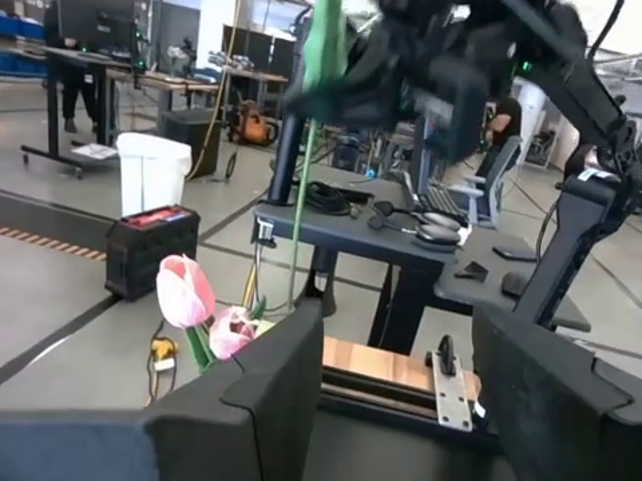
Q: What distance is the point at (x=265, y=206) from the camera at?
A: 0.98 meters
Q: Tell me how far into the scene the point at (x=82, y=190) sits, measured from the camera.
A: 3.55 meters
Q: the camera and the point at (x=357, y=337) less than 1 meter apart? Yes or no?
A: no
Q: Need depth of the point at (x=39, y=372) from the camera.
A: 1.75 meters
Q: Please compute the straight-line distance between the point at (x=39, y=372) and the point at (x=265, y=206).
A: 1.36 meters
